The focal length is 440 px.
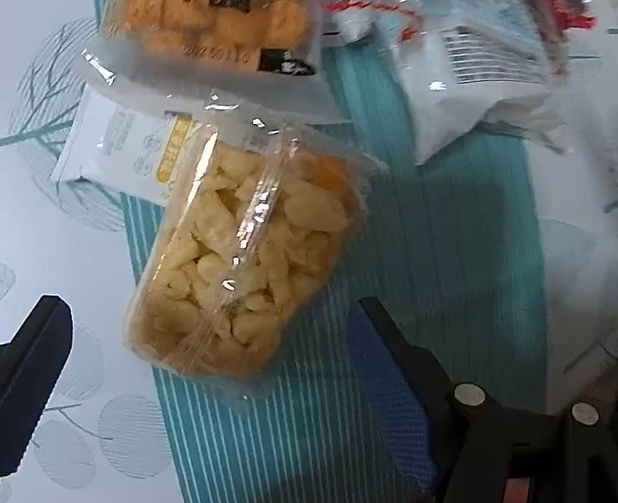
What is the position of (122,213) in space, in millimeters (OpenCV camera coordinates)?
(-77, -15, 171)

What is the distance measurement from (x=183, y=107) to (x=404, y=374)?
0.121 metres

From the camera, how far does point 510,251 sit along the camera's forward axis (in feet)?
0.797

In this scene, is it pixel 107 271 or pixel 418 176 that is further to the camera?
pixel 418 176

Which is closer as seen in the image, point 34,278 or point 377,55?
point 34,278

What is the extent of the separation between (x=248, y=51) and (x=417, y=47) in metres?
0.074

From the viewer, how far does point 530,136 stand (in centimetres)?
25.0

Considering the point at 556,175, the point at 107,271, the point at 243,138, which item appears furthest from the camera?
the point at 556,175

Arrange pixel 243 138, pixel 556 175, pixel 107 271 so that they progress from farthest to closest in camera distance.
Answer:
pixel 556 175, pixel 107 271, pixel 243 138

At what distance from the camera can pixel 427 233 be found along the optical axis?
0.726 ft

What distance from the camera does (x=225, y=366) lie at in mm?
157

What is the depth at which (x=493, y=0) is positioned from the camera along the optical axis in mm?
204

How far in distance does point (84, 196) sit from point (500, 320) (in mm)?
229

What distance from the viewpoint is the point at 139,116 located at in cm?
15.2

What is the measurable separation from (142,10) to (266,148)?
69 mm

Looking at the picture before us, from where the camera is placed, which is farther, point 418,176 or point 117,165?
point 418,176

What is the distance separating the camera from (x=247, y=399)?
191 mm

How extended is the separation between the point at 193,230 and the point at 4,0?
0.152 meters

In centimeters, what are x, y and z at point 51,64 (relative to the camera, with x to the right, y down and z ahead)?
(-11.2, -8.2, 15.8)

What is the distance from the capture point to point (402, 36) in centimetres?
16.4

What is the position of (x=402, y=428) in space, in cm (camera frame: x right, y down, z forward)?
(2.1, 3.7, 8.6)

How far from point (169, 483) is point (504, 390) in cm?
19.5

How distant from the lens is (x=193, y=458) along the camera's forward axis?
183 mm
